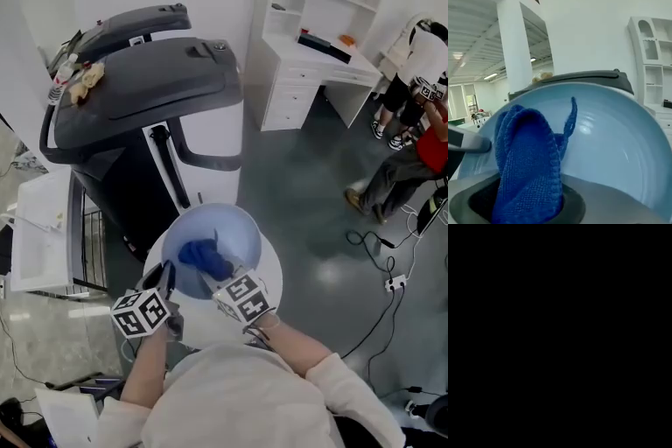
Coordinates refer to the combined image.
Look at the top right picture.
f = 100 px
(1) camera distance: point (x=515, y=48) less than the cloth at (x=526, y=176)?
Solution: No
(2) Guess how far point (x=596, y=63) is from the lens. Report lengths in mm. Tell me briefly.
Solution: The camera is separated from point (x=596, y=63) by 1618 mm.
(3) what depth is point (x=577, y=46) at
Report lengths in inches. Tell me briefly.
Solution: The camera is separated from point (x=577, y=46) by 64.5 in.
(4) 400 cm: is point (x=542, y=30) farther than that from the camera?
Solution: No
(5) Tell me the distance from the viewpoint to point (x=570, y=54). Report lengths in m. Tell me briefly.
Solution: The distance between the lens and point (x=570, y=54) is 1.705 m.
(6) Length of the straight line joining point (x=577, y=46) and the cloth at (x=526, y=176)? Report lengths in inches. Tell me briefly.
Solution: A string stretched from point (x=577, y=46) to the cloth at (x=526, y=176) would measure 77.5 in.
